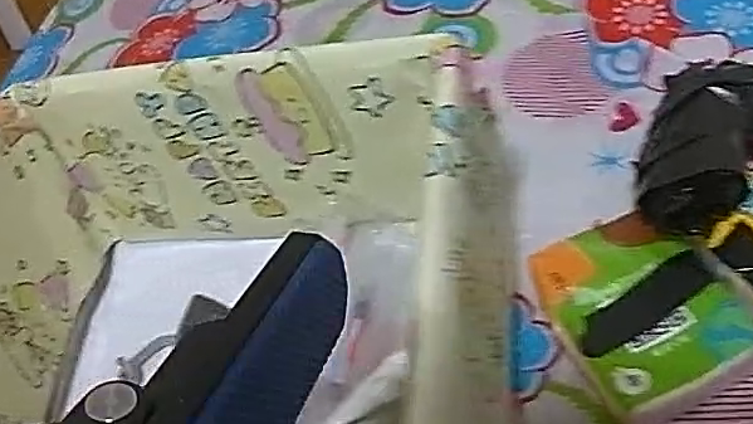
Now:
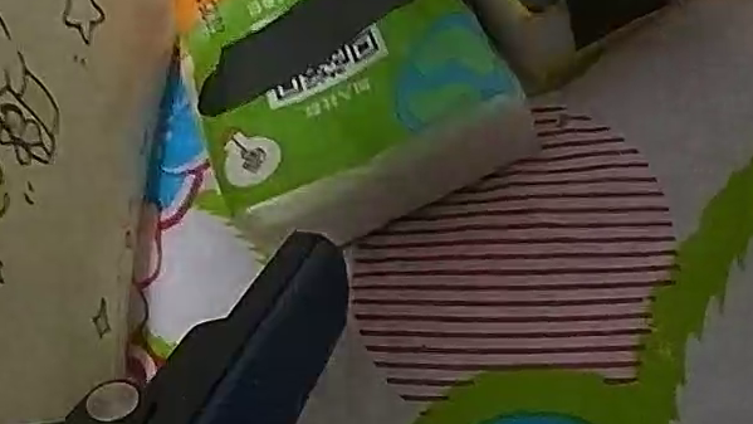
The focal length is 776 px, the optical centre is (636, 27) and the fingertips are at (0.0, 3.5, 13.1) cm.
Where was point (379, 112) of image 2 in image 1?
[697, 354]
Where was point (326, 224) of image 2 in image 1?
[664, 408]
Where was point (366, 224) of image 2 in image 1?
[680, 408]
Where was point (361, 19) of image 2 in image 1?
[673, 302]
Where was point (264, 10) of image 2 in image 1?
[606, 295]
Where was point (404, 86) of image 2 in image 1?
[708, 339]
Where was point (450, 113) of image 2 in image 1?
[736, 353]
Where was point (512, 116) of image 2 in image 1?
out of view
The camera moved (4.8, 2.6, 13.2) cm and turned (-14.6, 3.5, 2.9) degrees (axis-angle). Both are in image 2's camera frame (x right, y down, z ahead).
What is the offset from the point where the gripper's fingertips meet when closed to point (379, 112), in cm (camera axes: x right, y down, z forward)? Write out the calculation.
In image 1: (697, 354)
Lens distortion: noticeable, but triangulation still works here
With the camera's turn undone = (697, 354) rotated by (14.6, -3.5, -2.9) degrees = (657, 137)
Parallax in x = 657 - 379 = 278 px
Pixels from centre = 657 - 636 = 21 px
Depth = (focal length * move right - pixels from centre * move ahead) / parallax = (776 * 4.8 - 21 * 13.2) / 278 = (3724.8 - 277.2) / 278 = 3447.6 / 278 = 12.4 cm
Right of the camera: about -4.3 cm
Down from the camera: about 1.4 cm
Offset = (right, down, depth) - fingertips = (-4.3, 1.4, 12.4) - (0.0, 3.5, 13.1) = (-4.3, -2.1, -0.7) cm
Would the fingertips close on that exact spot? no
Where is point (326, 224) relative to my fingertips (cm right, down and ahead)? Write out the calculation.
In image 1: (664, 408)
Lens distortion: too large to triangulate
Estimated depth: about 11.8 cm
Right of the camera: about -5.1 cm
Down from the camera: about 3.2 cm
Offset = (right, down, depth) - fingertips = (-5.1, 3.2, 11.8) - (0.0, 3.5, 13.1) = (-5.1, -0.3, -1.3) cm
Would the fingertips close on that exact spot? no
